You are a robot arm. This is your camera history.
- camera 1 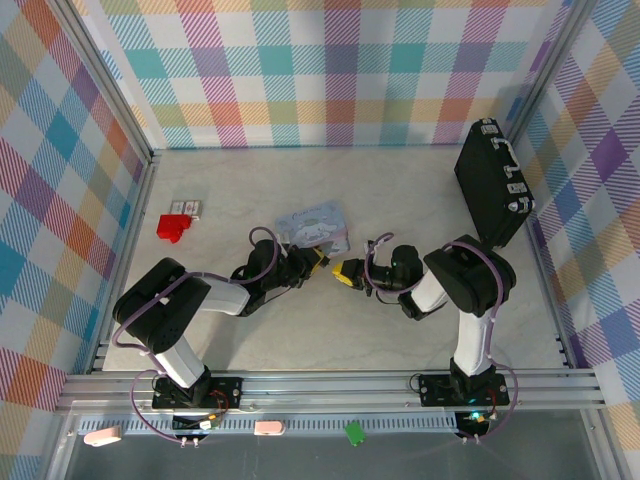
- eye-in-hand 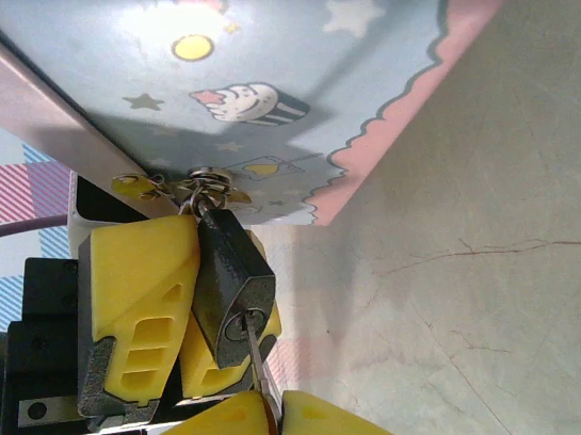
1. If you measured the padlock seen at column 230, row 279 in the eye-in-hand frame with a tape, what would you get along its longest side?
38 millimetres.
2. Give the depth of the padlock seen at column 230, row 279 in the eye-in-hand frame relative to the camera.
98 millimetres.
